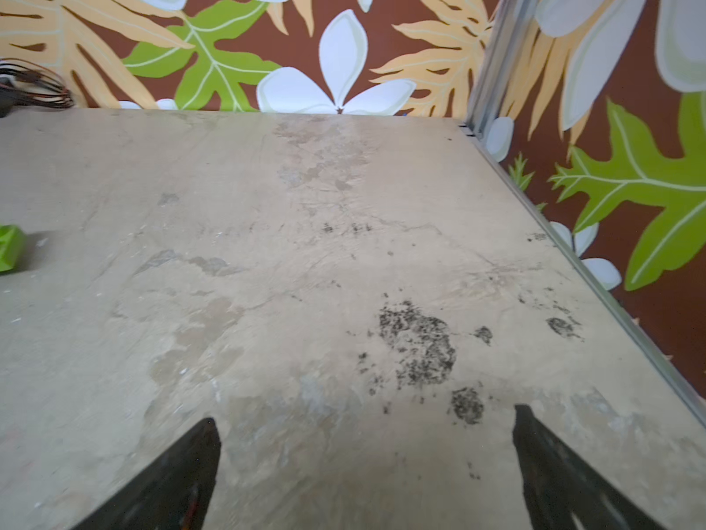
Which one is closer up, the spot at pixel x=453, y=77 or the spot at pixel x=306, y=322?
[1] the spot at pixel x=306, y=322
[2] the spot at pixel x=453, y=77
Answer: [1] the spot at pixel x=306, y=322
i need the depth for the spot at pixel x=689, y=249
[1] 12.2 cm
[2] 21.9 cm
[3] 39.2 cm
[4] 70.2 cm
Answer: [2] 21.9 cm
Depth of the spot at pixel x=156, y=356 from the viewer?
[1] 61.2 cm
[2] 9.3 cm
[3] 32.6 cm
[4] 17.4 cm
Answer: [4] 17.4 cm
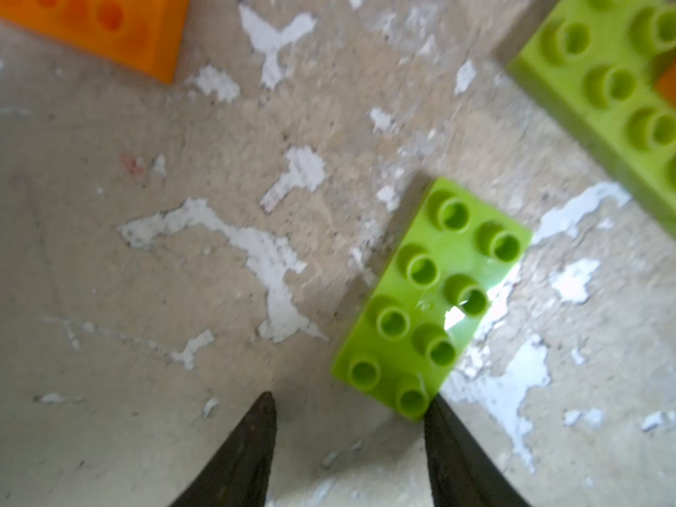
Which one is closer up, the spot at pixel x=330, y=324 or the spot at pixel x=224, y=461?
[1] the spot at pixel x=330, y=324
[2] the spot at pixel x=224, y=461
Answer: [2] the spot at pixel x=224, y=461
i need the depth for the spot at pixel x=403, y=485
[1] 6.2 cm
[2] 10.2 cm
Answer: [2] 10.2 cm
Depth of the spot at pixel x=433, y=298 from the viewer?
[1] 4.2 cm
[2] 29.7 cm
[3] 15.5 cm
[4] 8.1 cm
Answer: [4] 8.1 cm
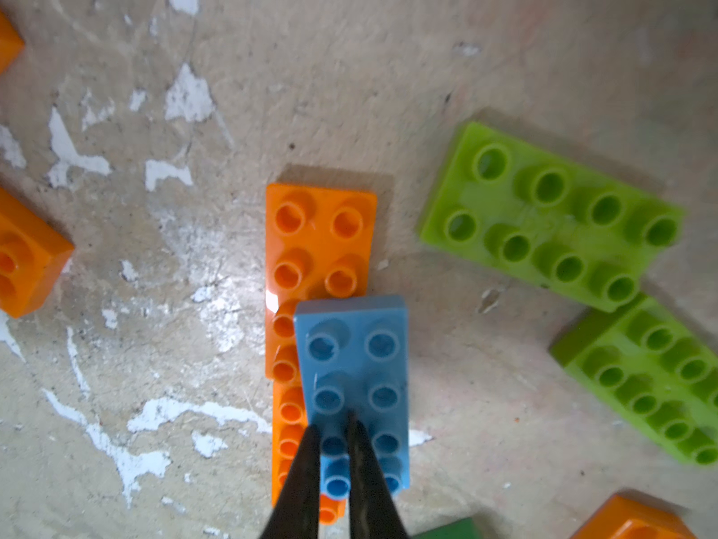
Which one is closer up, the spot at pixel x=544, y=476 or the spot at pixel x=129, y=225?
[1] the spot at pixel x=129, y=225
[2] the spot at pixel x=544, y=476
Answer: [1] the spot at pixel x=129, y=225
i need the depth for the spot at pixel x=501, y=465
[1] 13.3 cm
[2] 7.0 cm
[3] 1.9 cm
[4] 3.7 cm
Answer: [1] 13.3 cm
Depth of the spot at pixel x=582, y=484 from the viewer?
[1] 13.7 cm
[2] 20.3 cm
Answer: [1] 13.7 cm
